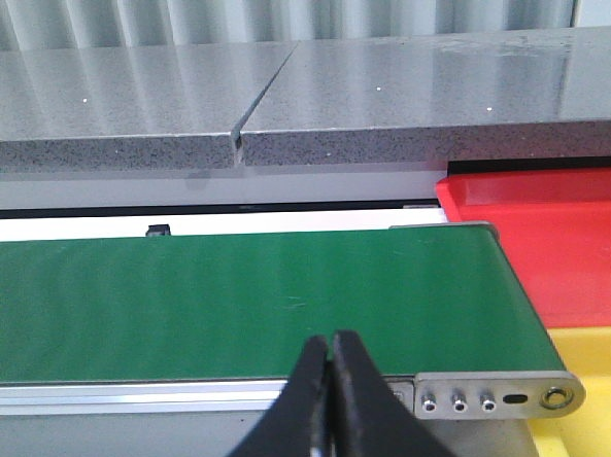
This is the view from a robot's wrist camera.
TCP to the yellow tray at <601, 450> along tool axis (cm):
12.9
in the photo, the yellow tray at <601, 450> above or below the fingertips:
below
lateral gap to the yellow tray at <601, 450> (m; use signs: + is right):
0.150
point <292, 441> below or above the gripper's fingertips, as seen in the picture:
below
